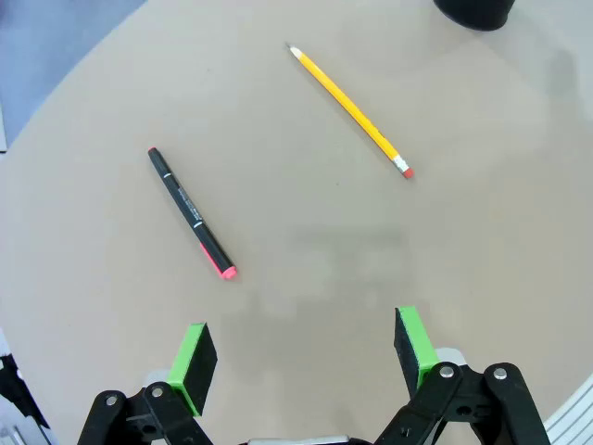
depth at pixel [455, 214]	9.3 inches
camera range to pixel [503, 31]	9.4 inches
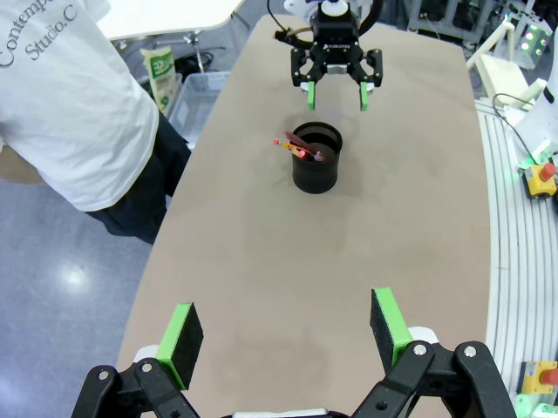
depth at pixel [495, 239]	24.5 inches
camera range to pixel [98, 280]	59.6 inches
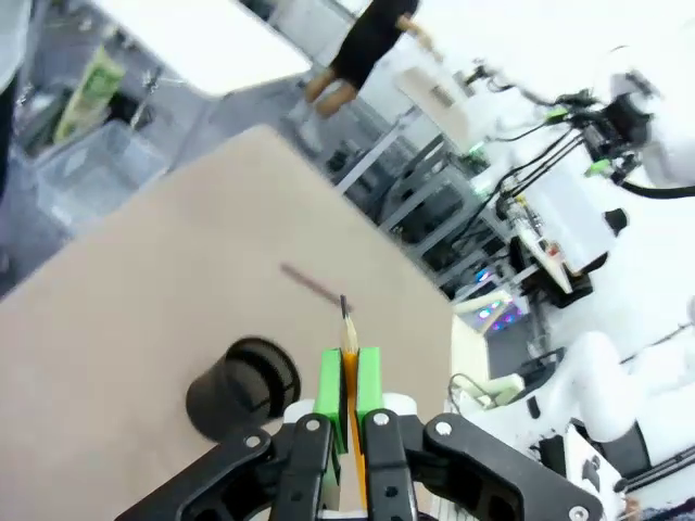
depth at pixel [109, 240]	16.2 inches
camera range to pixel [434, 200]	111.3 inches
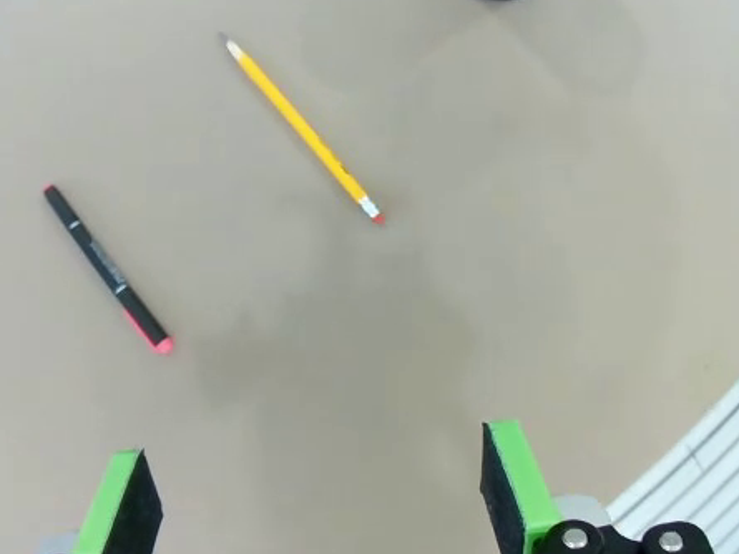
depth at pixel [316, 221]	14.5 inches
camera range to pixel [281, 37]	14.4 inches
